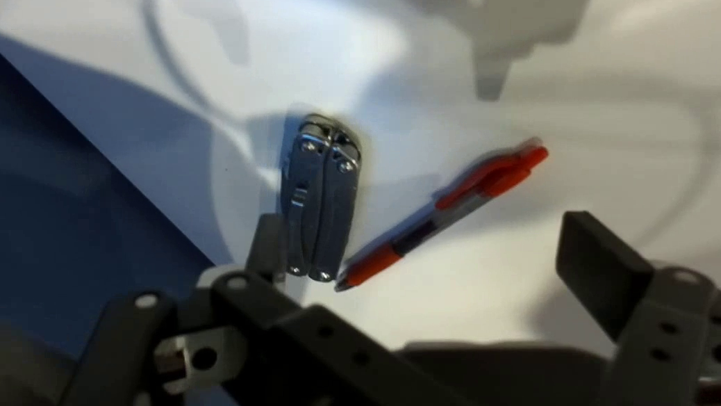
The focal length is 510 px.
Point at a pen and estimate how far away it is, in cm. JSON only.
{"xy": [506, 169], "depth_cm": 21.3}
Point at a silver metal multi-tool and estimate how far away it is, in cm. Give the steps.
Position in the image: (320, 171)
Opposite edges: (281, 192), (354, 203)
Apparent size = √((354 − 281)² + (203 − 192)²) = 74 px
Actual size ≈ 3.3 cm
Distance = focal length × actual size / apparent size = 510 × 3.3 / 74 = 22.7 cm
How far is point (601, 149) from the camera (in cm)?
20.3
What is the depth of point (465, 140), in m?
0.21
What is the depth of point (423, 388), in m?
0.07
